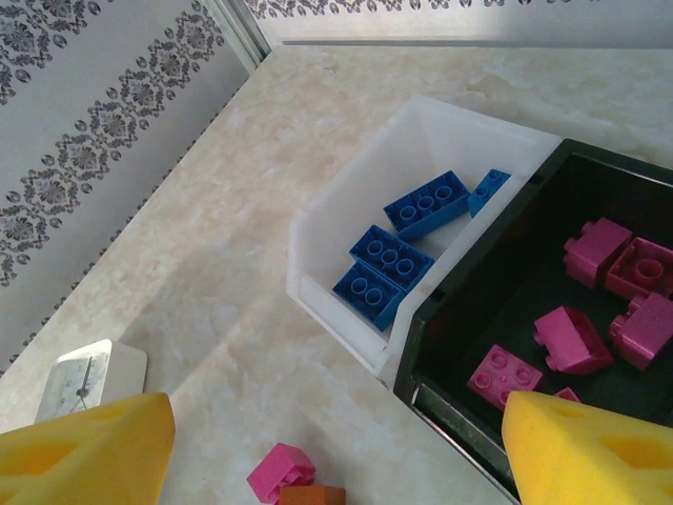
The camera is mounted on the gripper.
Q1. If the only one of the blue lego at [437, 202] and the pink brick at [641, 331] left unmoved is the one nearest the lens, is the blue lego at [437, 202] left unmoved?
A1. No

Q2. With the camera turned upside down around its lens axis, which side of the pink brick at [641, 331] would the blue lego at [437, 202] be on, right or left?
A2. Right

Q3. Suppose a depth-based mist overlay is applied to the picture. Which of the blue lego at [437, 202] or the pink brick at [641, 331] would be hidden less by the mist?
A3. The pink brick

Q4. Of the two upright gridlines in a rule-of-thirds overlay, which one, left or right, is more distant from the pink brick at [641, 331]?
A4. Left

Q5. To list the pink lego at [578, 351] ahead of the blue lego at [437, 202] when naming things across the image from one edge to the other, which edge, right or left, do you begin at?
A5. Right

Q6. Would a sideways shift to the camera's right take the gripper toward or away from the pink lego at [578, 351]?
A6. Toward

